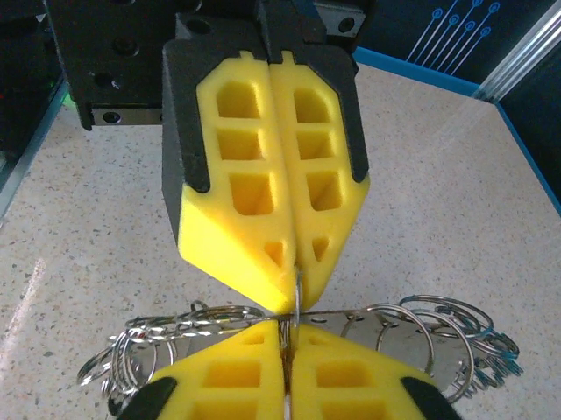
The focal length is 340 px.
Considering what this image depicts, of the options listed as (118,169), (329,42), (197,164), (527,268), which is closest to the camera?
(197,164)

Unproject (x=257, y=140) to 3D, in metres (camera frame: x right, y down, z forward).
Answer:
(-0.006, -0.019, 0.087)

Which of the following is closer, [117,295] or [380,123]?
[117,295]

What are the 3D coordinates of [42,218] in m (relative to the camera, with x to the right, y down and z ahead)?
(-0.199, 0.004, 0.283)

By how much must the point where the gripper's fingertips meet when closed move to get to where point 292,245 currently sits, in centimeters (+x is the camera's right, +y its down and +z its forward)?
(0.1, -2.7, -1.0)

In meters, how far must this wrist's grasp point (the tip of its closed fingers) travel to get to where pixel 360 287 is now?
0.27

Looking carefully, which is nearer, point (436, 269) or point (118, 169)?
point (118, 169)

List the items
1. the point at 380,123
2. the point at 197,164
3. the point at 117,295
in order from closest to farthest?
the point at 197,164 → the point at 117,295 → the point at 380,123

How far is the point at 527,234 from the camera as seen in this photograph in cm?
48.2

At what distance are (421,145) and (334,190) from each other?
0.48 metres

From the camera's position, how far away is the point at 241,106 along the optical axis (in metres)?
0.09

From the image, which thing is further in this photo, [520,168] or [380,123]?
[520,168]

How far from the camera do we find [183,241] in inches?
3.37

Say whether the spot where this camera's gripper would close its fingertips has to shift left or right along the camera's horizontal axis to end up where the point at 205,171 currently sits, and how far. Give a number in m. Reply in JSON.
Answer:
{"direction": "left", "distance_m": 0.018}

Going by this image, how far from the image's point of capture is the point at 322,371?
70mm

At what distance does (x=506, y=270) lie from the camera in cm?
42.5

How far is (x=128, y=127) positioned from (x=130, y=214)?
0.11 metres

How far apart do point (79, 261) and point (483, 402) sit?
0.38 m

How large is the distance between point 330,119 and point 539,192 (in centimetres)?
61.6

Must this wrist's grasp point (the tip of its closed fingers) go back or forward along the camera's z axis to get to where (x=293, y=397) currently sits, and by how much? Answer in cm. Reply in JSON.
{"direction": "back", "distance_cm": 3.6}

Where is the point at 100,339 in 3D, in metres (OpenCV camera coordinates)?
(-0.132, 0.092, 0.248)

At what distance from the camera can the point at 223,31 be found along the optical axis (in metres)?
0.09

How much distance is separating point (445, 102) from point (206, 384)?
0.69 meters

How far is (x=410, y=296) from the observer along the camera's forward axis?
13.79 inches

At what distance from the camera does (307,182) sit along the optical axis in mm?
89

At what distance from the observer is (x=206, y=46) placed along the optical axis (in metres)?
0.09
